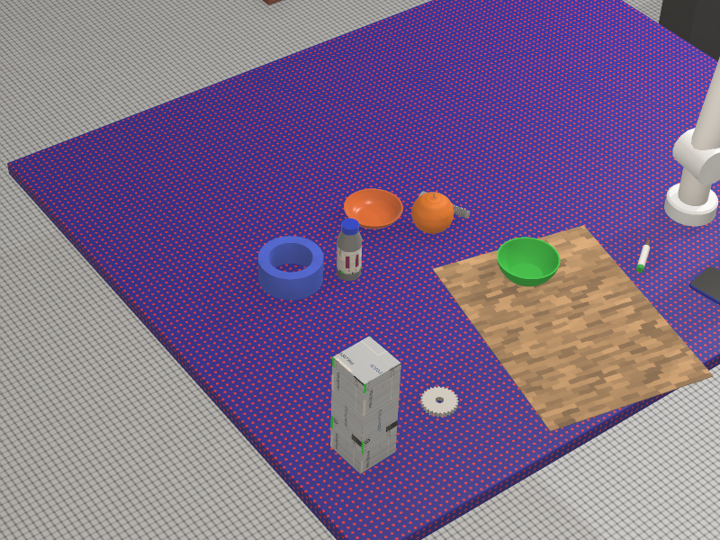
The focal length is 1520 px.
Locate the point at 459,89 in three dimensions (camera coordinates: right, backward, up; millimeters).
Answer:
(201, -3066, 364)

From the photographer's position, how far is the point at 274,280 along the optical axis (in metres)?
2.57

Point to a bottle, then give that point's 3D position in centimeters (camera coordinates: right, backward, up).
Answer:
(349, 250), at (-1.8, -258.4, 3.3)

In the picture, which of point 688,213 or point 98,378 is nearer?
point 688,213

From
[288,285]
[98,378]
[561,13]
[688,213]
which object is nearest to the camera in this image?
[288,285]

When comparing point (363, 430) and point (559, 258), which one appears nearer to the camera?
point (363, 430)

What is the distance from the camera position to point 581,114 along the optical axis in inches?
118.59

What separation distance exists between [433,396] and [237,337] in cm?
34.8

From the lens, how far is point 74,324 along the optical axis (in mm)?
3645

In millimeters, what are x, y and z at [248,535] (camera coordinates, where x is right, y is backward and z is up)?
(-233, -3187, -558)

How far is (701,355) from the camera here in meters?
2.52

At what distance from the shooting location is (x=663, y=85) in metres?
3.10

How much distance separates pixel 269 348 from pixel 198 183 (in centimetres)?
45.7

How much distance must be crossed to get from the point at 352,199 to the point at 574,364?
536 mm

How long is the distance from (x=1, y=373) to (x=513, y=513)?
1.22 metres

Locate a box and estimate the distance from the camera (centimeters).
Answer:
(364,404), 220.6 centimeters

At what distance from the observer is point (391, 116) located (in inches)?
117.75

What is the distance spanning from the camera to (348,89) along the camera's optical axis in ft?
10.02

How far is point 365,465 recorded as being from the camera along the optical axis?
2303 mm
